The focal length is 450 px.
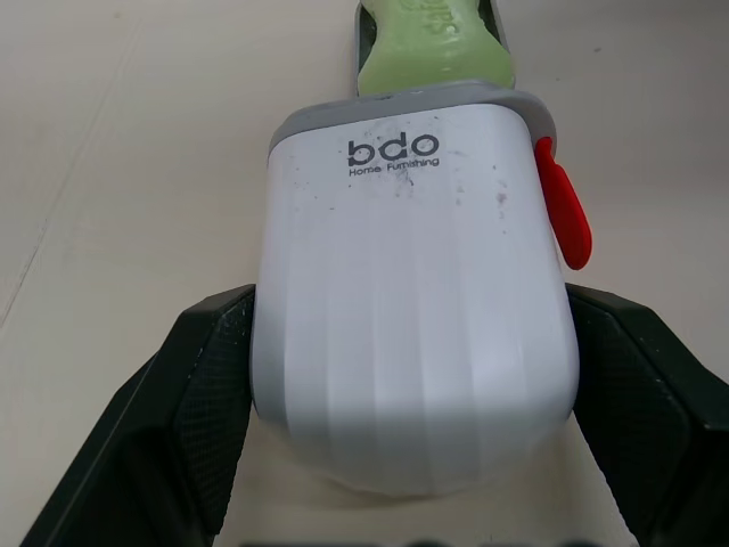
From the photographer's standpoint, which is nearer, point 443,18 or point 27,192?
point 443,18

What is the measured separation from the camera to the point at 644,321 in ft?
0.236

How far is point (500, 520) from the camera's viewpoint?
0.258 feet

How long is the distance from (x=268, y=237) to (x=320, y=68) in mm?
99

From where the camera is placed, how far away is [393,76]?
13.0cm

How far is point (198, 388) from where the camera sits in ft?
0.218

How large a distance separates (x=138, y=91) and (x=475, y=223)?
0.163 m

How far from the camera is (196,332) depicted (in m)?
0.073

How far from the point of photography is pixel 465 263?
0.255 feet

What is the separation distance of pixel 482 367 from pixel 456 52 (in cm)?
9.4

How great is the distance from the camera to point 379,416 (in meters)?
0.069

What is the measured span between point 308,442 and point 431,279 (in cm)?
3.4

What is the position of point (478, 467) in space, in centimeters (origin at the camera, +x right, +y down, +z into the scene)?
(1.8, 3.2, 7.1)

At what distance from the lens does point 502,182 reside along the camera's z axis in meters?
0.086

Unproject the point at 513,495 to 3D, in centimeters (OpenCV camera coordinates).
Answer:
(2.7, 4.1, 8.0)

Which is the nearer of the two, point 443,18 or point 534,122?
point 534,122

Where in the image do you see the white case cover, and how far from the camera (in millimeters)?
(417, 319), 74 millimeters

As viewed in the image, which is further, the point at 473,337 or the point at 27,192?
the point at 27,192
